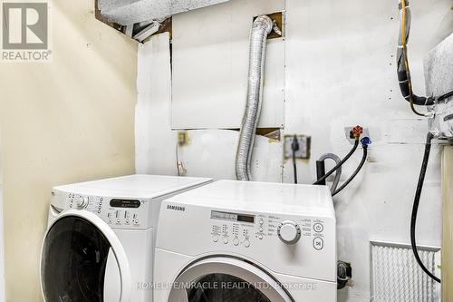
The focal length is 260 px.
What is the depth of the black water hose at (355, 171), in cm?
132.6
